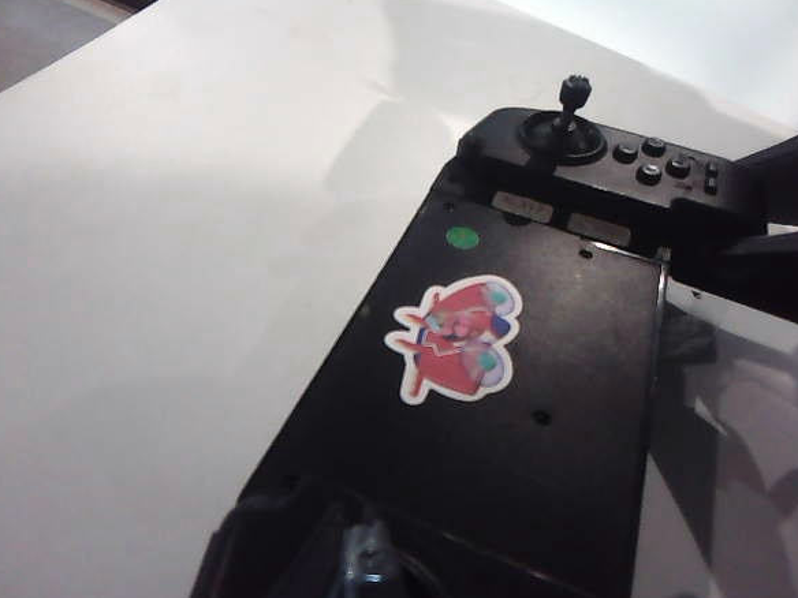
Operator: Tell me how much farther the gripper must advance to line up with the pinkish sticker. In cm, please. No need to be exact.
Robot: 7
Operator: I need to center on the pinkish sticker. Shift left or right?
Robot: right
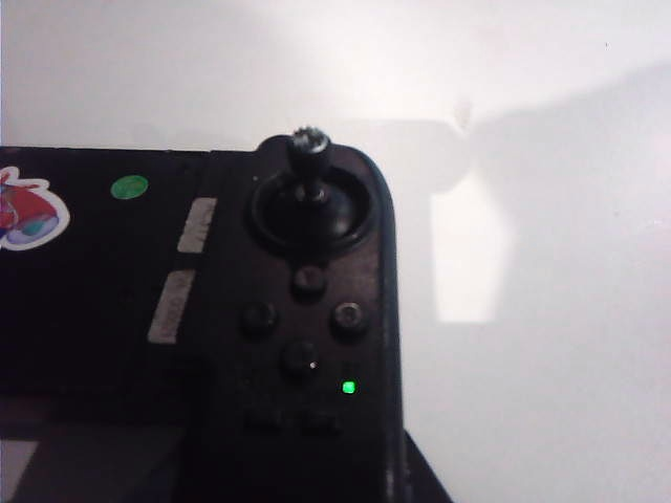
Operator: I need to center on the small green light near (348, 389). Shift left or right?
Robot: right
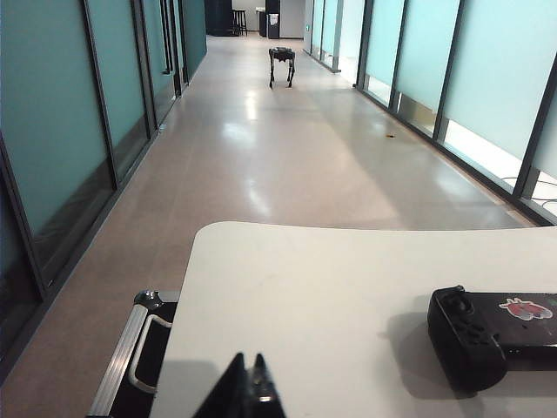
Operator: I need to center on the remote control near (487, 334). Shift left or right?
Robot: right
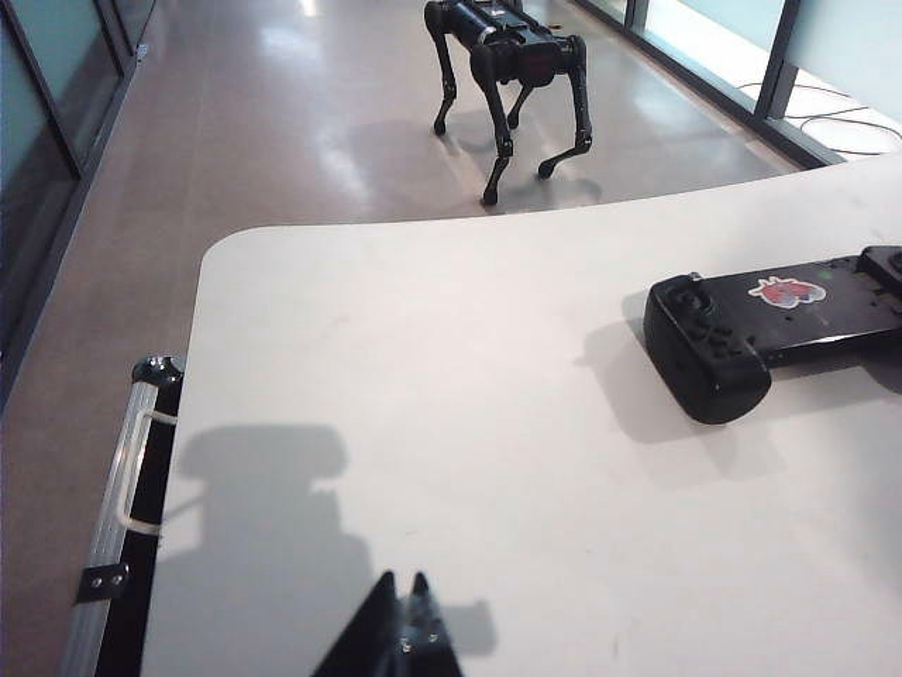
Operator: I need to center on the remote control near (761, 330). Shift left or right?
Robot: right
